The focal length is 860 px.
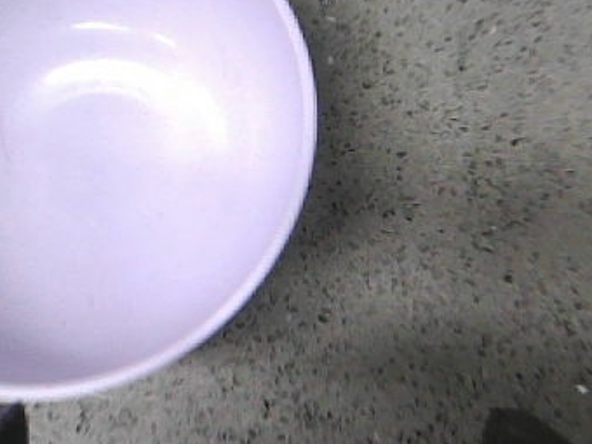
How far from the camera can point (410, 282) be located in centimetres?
26.4

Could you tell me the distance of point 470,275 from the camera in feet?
0.867

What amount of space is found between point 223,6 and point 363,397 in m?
0.120

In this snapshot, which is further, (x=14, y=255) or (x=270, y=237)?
(x=14, y=255)

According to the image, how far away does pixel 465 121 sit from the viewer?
276 millimetres

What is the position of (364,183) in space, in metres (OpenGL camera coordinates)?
(0.021, 0.012, -0.271)

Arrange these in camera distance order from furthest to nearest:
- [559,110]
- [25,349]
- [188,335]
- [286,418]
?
[559,110]
[286,418]
[25,349]
[188,335]

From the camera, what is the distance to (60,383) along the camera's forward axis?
0.201m

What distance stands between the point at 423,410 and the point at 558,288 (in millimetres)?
55

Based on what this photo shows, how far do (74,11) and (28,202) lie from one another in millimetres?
60

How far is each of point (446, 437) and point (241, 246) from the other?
0.085 metres

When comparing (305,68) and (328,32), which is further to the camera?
(328,32)

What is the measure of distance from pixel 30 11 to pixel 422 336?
152 mm

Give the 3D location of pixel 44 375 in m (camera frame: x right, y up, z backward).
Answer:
(-0.062, -0.038, -0.209)

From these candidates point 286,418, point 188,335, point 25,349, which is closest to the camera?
point 188,335

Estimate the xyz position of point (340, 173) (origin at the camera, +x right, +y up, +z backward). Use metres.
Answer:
(0.014, 0.015, -0.272)

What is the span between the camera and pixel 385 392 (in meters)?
0.257

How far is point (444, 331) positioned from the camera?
0.260 m

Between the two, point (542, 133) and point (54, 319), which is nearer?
point (54, 319)

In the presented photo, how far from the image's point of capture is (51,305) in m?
0.252

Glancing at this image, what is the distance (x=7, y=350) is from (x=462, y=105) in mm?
156

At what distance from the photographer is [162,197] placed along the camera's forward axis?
0.858 feet

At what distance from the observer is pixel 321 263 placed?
0.871 feet
